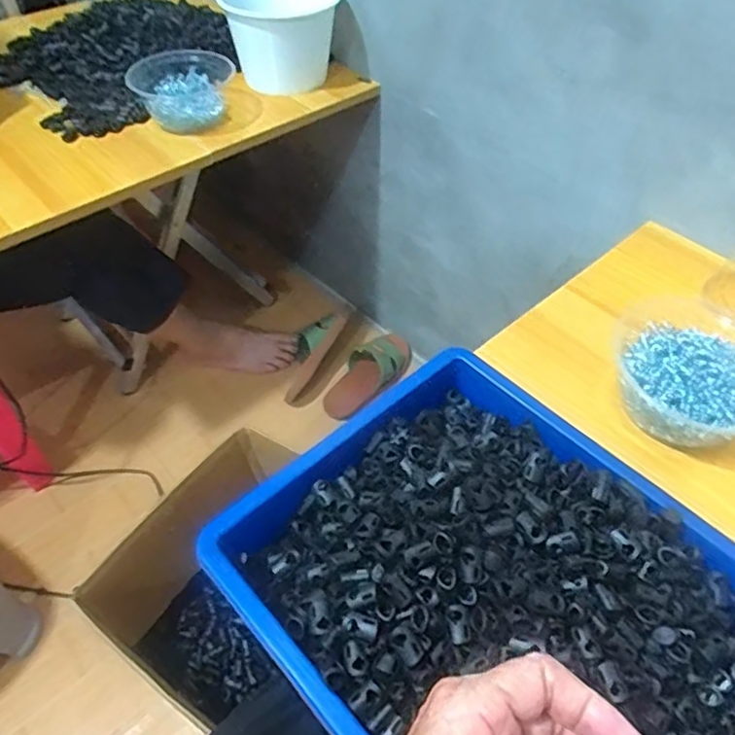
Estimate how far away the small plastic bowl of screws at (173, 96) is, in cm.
82.6
